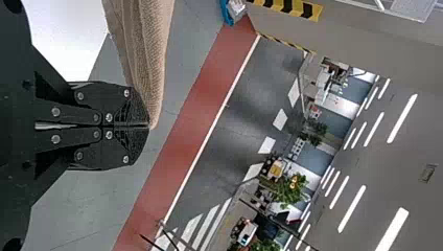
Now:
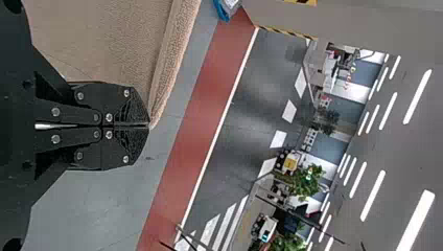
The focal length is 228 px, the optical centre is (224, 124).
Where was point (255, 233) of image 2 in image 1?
[234, 236]
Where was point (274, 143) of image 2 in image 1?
[262, 149]
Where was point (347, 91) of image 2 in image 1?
[337, 105]
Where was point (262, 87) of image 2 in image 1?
[257, 93]
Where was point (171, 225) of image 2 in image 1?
[154, 220]
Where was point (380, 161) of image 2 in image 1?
[362, 177]
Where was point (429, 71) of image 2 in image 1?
[415, 96]
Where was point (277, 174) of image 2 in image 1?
[262, 179]
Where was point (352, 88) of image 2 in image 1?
[342, 103]
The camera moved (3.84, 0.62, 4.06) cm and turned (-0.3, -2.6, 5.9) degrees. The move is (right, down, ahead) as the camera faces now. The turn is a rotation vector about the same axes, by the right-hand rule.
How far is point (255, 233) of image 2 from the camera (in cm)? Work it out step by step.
Same point in image 1: (234, 236)
Lens distortion: small
Corrected for the turn = (234, 236) rotated by (0.3, 2.6, -5.9) degrees = (256, 233)
Disparity in x = 256 - 255 = 1 px, too small to triangulate
Depth by eye ≈ 846.7 cm
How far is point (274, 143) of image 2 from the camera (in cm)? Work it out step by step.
Same point in image 1: (262, 149)
Lens distortion: small
Corrected for the turn = (262, 149) rotated by (0.3, 2.6, -5.9) degrees = (275, 143)
Disparity in x = 275 - 274 = 1 px, too small to triangulate
Depth by eye ≈ 684.9 cm
